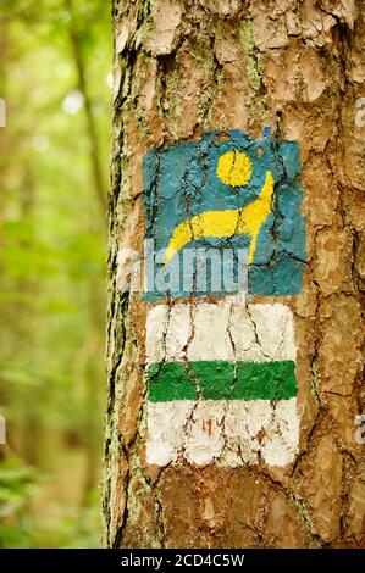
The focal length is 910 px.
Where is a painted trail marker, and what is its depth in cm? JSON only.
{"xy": [222, 330], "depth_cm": 58.9}
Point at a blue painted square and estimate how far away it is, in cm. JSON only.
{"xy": [220, 199], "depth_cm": 59.4}
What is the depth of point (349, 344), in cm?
59.0
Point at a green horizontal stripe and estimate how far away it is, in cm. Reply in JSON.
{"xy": [221, 380], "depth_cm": 58.6}
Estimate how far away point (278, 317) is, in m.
0.587
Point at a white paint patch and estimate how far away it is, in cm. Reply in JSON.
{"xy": [222, 416], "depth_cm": 58.5}
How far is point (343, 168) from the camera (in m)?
0.599
